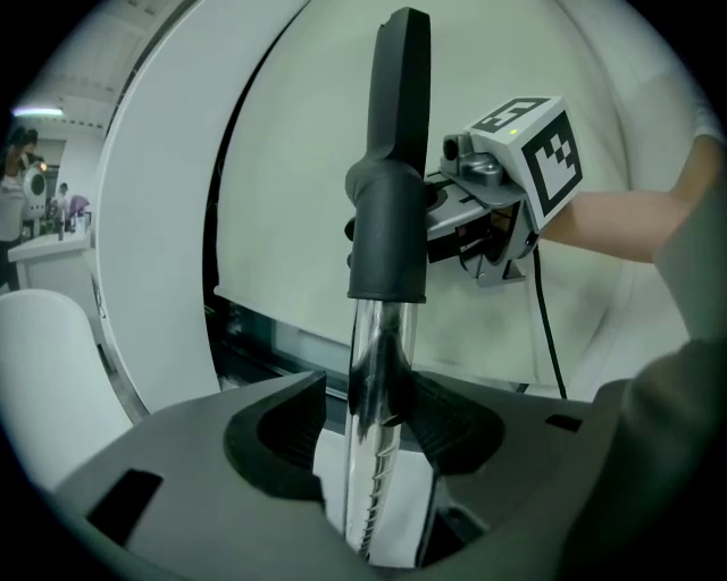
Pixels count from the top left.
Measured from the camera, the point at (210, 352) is 34 cm away.
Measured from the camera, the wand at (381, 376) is 7 cm away.
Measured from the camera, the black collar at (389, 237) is 7 cm away.
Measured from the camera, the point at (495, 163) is 8 cm away.
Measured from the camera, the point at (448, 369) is 23 cm away.
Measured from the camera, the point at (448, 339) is 22 cm away.
